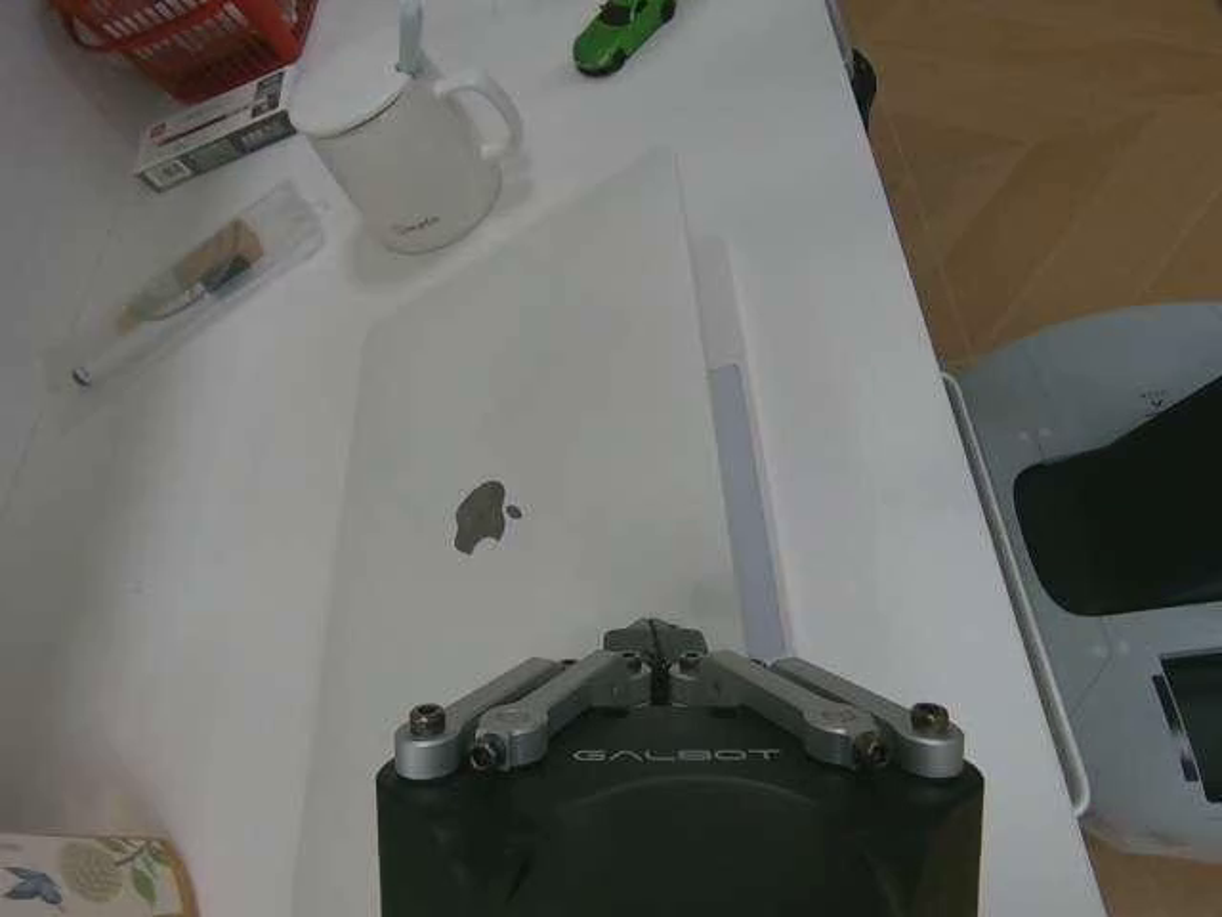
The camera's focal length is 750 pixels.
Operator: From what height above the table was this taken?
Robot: Approximately 303 millimeters.
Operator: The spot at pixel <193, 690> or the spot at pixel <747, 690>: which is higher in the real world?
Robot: The spot at pixel <747, 690>.
